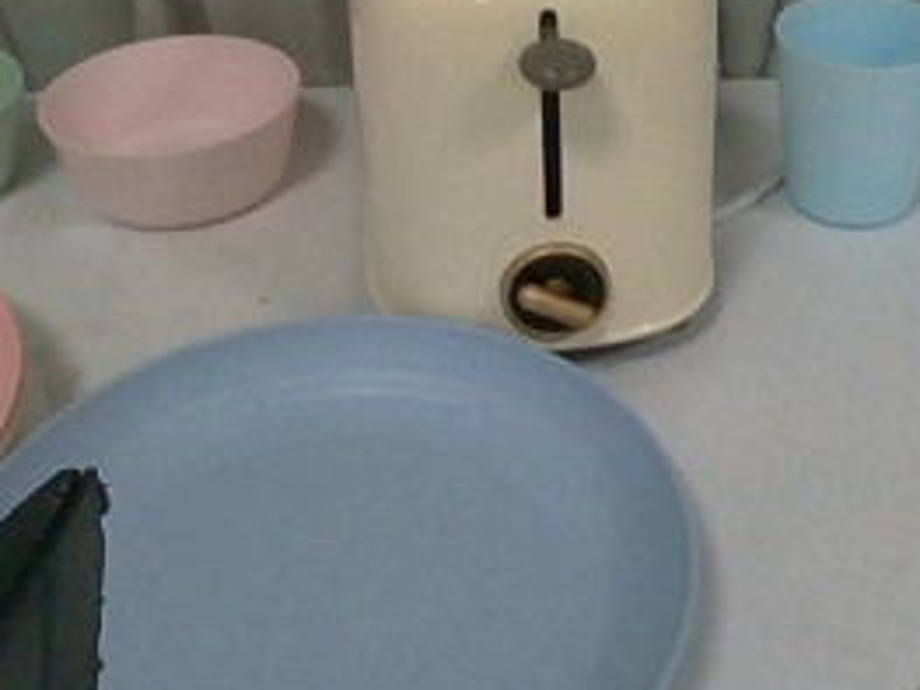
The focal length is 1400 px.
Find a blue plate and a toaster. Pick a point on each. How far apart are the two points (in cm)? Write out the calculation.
Blue plate: at (400, 618), depth ≈ 41.8 cm
Toaster: at (529, 50), depth ≈ 44.9 cm
Difference across the image ≈ 17.7 cm
Depth difference = 44.9 - 41.8 = 3.1 cm
Total distance = √(difference across the image² + depth difference²) = √(17.7² + 3.1²) = 18.0 cm
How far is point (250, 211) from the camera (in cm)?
62.9
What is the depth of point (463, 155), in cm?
48.1
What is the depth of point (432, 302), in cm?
51.5
